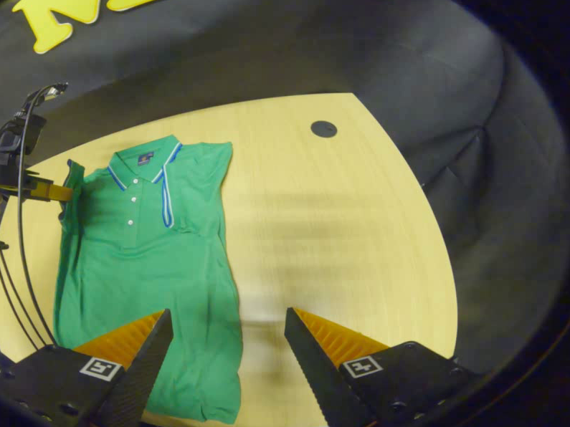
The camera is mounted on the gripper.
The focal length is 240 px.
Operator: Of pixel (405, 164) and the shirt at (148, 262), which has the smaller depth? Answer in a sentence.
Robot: Between pixel (405, 164) and the shirt at (148, 262), the one closer to the camera is the shirt at (148, 262).
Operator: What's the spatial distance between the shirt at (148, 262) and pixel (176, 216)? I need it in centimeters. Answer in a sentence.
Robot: Between the shirt at (148, 262) and pixel (176, 216), the distance is 9.5 cm.
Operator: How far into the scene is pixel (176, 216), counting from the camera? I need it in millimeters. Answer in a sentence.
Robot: From the lens, pixel (176, 216) is about 328 mm away.
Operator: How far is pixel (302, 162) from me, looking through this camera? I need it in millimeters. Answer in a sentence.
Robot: From where the picture was taken, pixel (302, 162) is about 404 mm away.
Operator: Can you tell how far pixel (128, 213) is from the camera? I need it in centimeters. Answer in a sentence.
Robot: Relative to the camera, pixel (128, 213) sits at a depth of 33.8 cm.
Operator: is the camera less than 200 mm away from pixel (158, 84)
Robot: no
